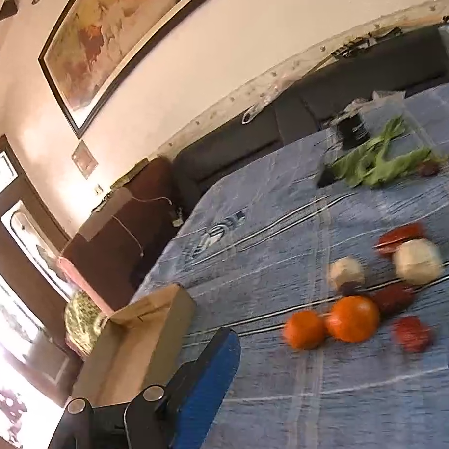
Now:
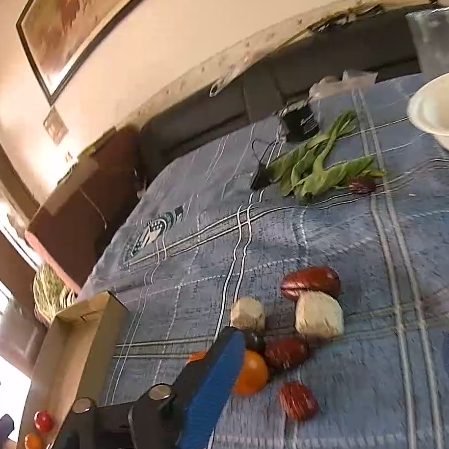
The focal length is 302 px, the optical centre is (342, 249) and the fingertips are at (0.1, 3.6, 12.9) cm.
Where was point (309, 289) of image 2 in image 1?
[408, 239]
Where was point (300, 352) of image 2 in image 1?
[405, 295]
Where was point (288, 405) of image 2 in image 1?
[403, 340]
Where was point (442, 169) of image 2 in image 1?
out of view
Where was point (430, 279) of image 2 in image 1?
out of view
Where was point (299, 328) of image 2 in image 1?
[403, 272]
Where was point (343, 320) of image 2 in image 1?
[442, 261]
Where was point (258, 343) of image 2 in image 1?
[364, 293]
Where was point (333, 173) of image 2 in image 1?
[399, 162]
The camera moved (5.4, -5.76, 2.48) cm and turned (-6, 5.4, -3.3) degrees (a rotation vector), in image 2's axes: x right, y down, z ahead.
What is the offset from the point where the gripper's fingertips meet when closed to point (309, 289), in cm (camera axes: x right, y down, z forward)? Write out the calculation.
In image 1: (408, 239)
Lens distortion: small
Without the rotation = (408, 239) rotated by (6, -5.4, 3.3) degrees = (380, 211)
Disparity in y = 211 - 289 = -78 px
Pixels from centre = 211 - 249 = -38 px
Depth = (focal length × move down - pixels from centre × move ahead) / disparity = (302 × (-5.76) - (-38) × 2.48) / (-78) = (-1739.52 - (-94.24)) / (-78) = -1645.28 / (-78) = 21.1 cm
Right of the camera = (x - centre x) × depth / focal length = (309 - 342) × 21.1 / 302 = -2.3 cm
Down from the camera = (y - centre y) × depth / focal length = (289 - 249) × 21.1 / 302 = 2.8 cm
Offset = (right, down, depth) - fingertips = (-2.3, 2.8, 21.1) - (0.1, 3.6, 12.9) = (-2.4, -0.8, 8.2) cm
Between the fingers? no
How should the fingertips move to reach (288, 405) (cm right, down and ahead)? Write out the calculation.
In image 1: (403, 340)
Lens distortion: too large to triangulate
Depth ≈ 16.4 cm
Right of the camera ≈ -3.3 cm
Down from the camera ≈ 9.4 cm
Offset = (right, down, depth) - fingertips = (-3.3, 9.4, 16.4) - (0.1, 3.6, 12.9) = (-3.4, 5.8, 3.5) cm
Between the fingers? no
